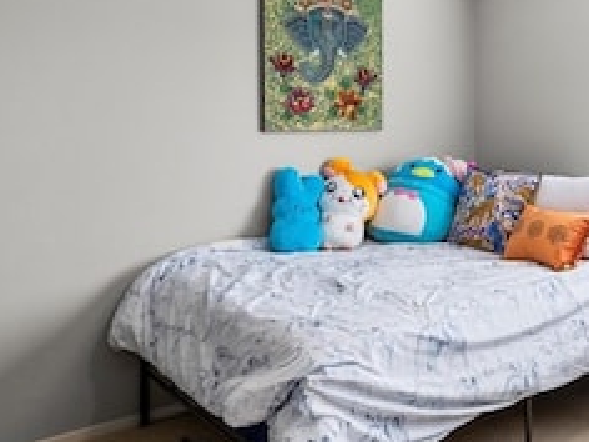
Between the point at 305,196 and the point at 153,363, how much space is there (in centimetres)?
99

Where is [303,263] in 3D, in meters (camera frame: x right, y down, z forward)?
(0.06, 0.17, 3.31)

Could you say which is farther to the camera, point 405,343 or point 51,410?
point 51,410

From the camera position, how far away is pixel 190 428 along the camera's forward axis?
137 inches

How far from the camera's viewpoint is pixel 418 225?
3741mm

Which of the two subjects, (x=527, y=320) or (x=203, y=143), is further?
(x=203, y=143)

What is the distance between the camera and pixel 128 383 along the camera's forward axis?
357 cm

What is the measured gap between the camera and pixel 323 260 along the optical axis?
3368 mm

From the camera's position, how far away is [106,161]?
3384 millimetres

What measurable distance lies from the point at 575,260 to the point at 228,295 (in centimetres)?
145

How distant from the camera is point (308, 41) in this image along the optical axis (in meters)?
3.77

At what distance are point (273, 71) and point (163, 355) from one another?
142 cm

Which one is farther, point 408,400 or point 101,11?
point 101,11

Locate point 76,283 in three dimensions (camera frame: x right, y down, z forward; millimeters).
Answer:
(-837, 227, 3389)

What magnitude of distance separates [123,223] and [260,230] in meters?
0.65

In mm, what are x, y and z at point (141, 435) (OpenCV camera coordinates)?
(-579, 867, 3468)

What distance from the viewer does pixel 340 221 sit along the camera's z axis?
3.68 metres

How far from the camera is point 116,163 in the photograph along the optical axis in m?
3.41

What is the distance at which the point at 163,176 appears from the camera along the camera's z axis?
3508mm

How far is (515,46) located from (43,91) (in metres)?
2.44

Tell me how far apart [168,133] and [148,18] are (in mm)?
515
